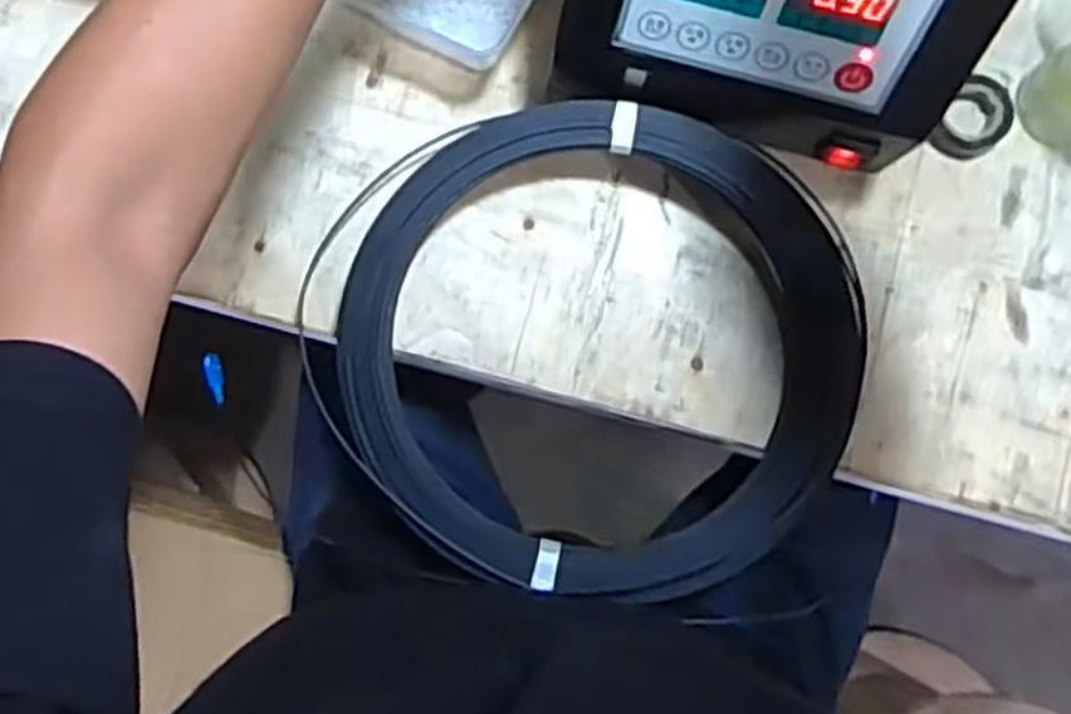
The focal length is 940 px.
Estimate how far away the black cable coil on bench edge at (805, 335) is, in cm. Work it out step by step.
Opposite edges: (301, 350), (865, 350)
Real size ≈ 35.7 cm
Apparent size = 865 − 301 = 564 px
Distance = focal length × real size ÷ apparent size = 940 × 35.7 ÷ 564 = 59.5 cm
